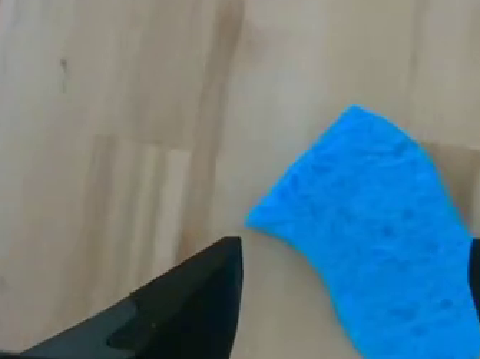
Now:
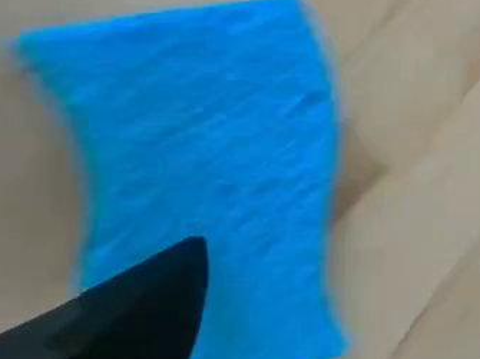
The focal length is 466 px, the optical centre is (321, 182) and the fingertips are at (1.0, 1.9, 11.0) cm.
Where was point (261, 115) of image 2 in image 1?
[377, 177]
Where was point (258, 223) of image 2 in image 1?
[417, 238]
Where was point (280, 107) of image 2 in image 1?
[385, 166]
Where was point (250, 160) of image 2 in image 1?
[387, 206]
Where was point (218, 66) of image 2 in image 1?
[338, 170]
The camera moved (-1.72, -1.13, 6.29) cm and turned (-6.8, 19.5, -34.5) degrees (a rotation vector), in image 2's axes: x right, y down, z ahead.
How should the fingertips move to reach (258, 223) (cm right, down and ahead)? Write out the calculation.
Same point in image 1: (417, 238)
Lens distortion: small
Without the rotation = (417, 238) rotated by (6.8, -19.5, 34.5) degrees = (234, 182)
Disparity in y = 182 − 223 = -41 px
Pixels from centre = 182 − 182 = 0 px
Depth = (focal length × move down − pixels from centre × move ahead) ÷ disparity = (466 × (-1.13) − 0 × 6.29) ÷ (-41) = (-526.58 − 0) ÷ (-41) = -526.58 ÷ (-41) = 12.8 cm
Right of the camera = (x − centre x) × depth ÷ focal length = (258 − 321) × 12.8 ÷ 466 = -1.7 cm
Down from the camera = (y − centre y) × depth ÷ focal length = (223 − 182) × 12.8 ÷ 466 = 1.1 cm
Offset = (right, down, depth) − fingertips = (-1.7, 1.1, 12.8) − (1.0, 1.9, 11.0) = (-2.7, -0.8, 1.8) cm
Would the fingertips close on that exact spot? no
